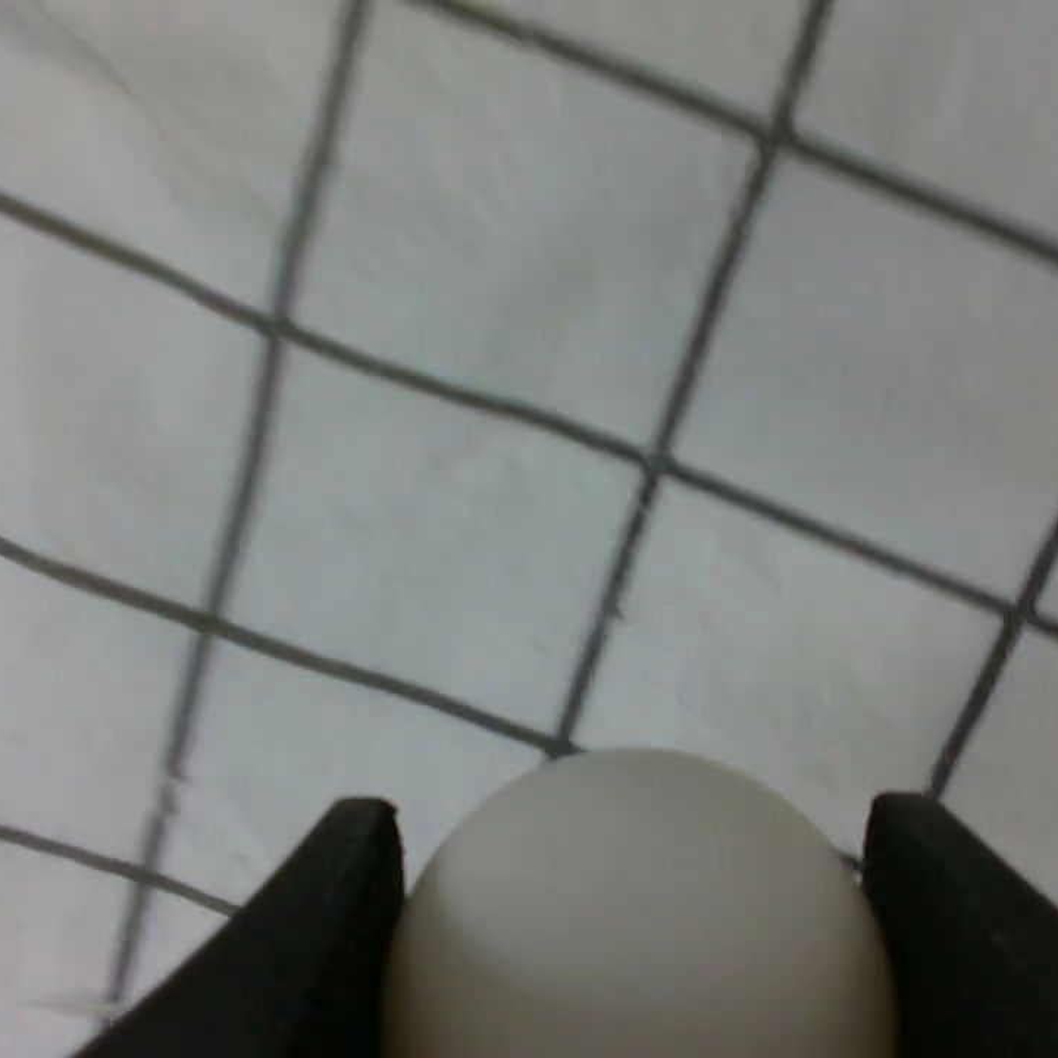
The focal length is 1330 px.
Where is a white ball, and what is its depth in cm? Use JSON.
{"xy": [638, 920], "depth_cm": 9.9}
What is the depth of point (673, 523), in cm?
16.8
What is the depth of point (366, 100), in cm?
15.3
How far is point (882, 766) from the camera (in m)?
0.176
